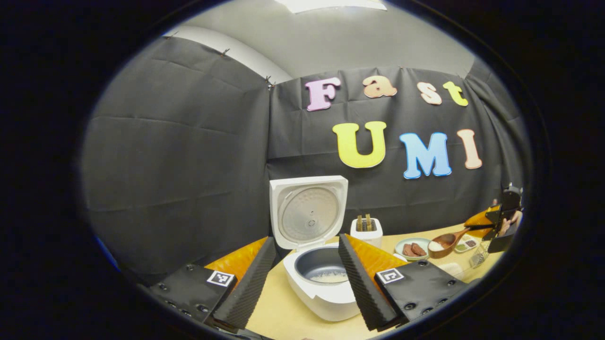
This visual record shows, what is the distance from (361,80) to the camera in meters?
0.889

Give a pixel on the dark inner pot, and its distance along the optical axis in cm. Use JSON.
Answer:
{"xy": [326, 271], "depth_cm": 42.5}

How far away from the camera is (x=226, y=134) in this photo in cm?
81.7

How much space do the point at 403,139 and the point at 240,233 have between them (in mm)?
1207

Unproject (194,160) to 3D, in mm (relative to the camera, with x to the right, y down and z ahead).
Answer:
(-546, -66, 620)

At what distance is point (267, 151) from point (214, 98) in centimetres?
61.9

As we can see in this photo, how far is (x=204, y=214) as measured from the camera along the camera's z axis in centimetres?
63.3

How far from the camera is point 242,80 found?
3.029 feet

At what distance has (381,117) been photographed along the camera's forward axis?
818mm

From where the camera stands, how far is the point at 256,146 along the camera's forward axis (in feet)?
3.453

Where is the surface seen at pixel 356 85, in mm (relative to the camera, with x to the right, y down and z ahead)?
(398, -736, 905)

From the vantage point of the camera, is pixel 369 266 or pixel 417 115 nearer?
pixel 369 266

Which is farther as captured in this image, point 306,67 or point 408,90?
point 306,67

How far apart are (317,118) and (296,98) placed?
316 mm

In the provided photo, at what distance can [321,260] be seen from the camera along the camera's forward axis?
44.9 centimetres

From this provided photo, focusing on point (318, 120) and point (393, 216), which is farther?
point (318, 120)

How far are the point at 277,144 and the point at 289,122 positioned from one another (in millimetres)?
221

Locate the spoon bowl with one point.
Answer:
[442, 246]

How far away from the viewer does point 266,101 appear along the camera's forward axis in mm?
1194
